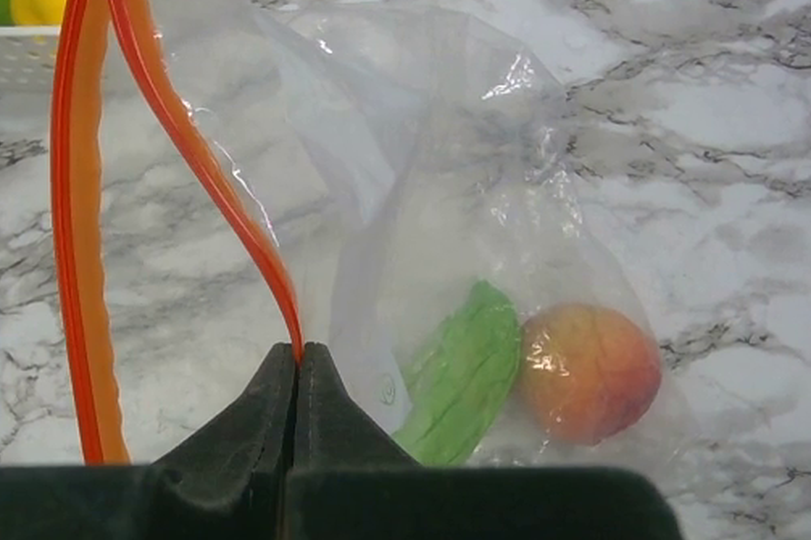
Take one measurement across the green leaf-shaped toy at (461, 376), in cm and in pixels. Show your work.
Actual size ~ 4.9 cm
Endpoints: (421, 349), (502, 405)
Size in the image = sqrt((502 - 421)**2 + (405 - 349)**2) = 98 px
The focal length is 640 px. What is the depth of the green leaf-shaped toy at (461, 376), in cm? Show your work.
Depth = focal length * actual size / size in the image = 640 * 4.9 / 98 = 32.0 cm
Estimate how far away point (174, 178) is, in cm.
39.4
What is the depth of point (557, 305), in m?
0.336
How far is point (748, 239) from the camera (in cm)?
33.2
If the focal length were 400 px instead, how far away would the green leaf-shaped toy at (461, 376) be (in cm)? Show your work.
Depth = focal length * actual size / size in the image = 400 * 4.9 / 98 = 20.0 cm
